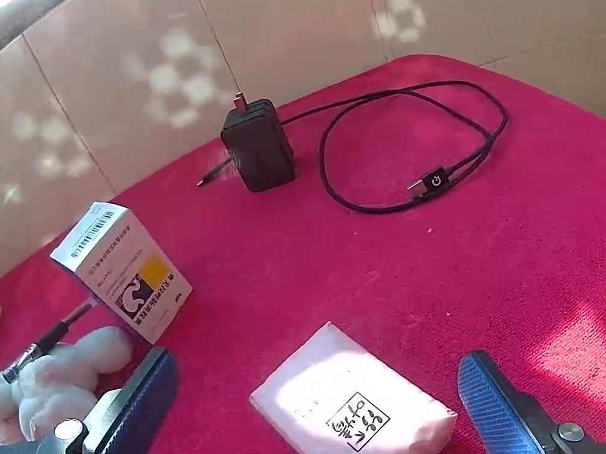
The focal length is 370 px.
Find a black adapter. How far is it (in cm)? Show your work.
Location: (254, 139)
Endpoints: (228, 153), (282, 129)
Size in pixels = √((282 − 228)² + (153 − 129)²) = 59 px
True size ≈ 4.7 cm
Depth = focal length × true size ÷ size in pixels = 370 × 4.7 ÷ 59 = 29.5 cm
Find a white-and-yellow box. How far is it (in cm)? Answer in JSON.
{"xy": [109, 248], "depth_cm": 19.0}
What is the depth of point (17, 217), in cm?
37.7
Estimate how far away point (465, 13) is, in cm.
43.3
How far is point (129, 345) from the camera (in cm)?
22.2
